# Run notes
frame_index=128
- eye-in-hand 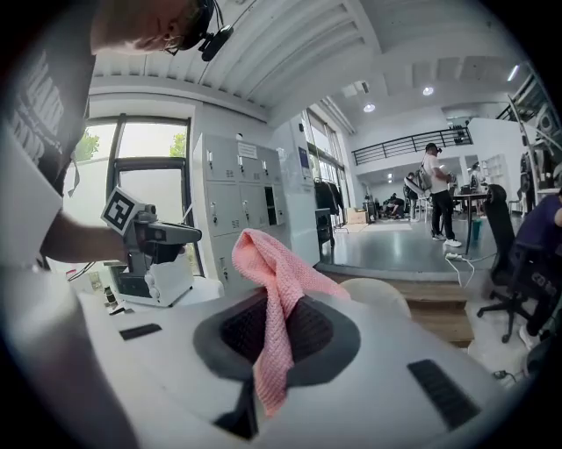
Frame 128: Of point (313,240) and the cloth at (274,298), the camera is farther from point (313,240).
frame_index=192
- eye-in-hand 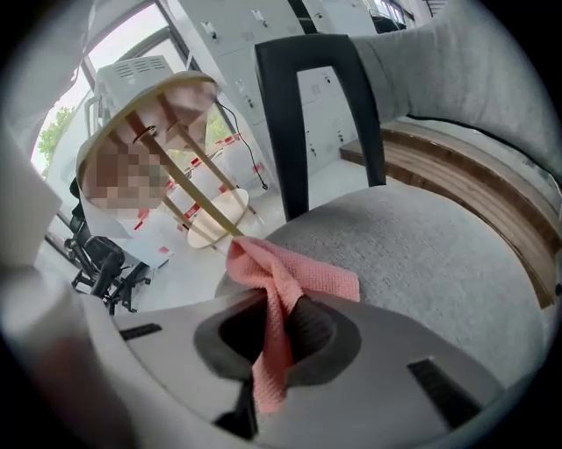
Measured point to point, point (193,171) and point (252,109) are 0.69 m apart.
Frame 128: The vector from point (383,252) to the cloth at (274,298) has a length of 2.28 m.
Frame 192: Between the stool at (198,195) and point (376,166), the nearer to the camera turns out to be point (376,166).
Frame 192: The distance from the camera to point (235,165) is 0.96 m.
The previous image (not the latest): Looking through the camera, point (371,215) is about 4.88 m away.
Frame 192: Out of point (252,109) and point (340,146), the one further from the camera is point (340,146).
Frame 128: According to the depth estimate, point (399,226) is 3.10 m from the camera.
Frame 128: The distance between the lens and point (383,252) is 1.70 m.
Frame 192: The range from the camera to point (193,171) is 0.93 m.
